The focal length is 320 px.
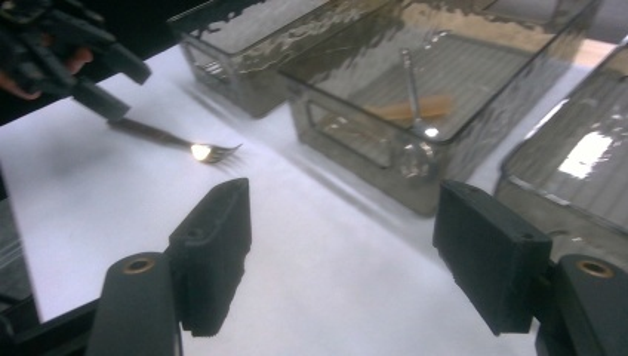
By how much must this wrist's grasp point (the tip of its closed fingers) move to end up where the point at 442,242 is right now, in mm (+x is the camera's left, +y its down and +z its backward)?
(-29, 12, 17)

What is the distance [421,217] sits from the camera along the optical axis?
9.34 inches

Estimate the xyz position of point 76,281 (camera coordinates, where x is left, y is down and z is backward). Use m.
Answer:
(0.184, 0.080, -0.248)

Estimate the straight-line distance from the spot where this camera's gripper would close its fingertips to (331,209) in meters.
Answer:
0.14

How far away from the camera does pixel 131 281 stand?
61 millimetres

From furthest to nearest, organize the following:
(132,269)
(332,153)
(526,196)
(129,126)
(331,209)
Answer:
(129,126)
(332,153)
(331,209)
(526,196)
(132,269)

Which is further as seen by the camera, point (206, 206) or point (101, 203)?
point (101, 203)

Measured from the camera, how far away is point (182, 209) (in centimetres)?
27.9

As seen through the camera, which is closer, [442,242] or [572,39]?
[442,242]

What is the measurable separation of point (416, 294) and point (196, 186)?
0.21 metres

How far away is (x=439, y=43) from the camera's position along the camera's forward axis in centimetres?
38.8

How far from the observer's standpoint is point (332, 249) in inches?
9.11

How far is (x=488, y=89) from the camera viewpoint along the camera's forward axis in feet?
1.04

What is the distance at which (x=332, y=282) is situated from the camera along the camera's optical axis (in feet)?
0.71

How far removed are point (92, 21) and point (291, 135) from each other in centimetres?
21.9

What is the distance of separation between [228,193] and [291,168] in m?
0.20

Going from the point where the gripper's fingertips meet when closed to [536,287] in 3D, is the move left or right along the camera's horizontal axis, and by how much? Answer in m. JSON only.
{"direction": "right", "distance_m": 0.039}

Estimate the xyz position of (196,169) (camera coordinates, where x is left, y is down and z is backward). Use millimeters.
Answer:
(113, -8, -311)

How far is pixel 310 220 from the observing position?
0.824 ft

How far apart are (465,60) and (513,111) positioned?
0.448ft

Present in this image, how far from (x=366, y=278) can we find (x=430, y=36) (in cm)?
31.9

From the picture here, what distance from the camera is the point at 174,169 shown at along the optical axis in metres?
0.32

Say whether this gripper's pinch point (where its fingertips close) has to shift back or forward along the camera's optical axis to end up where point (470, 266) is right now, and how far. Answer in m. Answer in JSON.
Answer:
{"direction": "back", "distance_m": 0.030}

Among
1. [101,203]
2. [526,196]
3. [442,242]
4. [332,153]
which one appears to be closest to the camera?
[442,242]

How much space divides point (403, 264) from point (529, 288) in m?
0.15

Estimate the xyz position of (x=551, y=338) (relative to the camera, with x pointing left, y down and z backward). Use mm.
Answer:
(-47, 32, -63)

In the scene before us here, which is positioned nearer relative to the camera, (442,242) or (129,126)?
(442,242)
